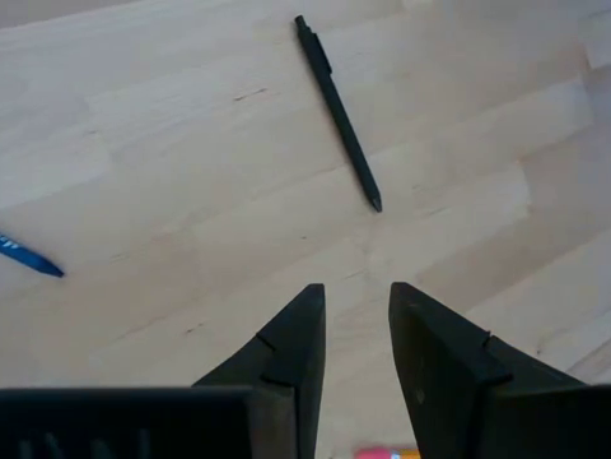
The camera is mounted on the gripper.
1. Estimate how far from the lens the spot at pixel [476, 352] is.
(A) 6.7cm (B) 3.2cm
(A)
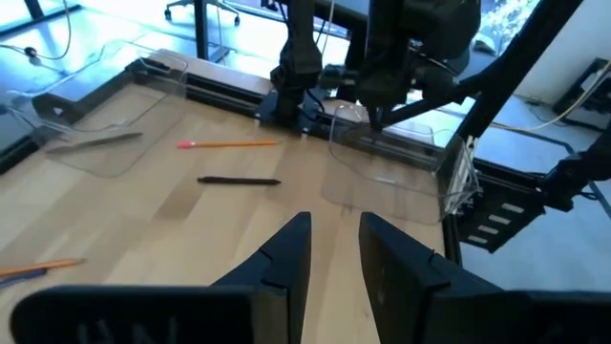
2. Estimate how far from the lens the spot at pixel [82, 47] is.
(A) 96.3cm (B) 155.4cm (C) 59.7cm (D) 250.8cm
(D)
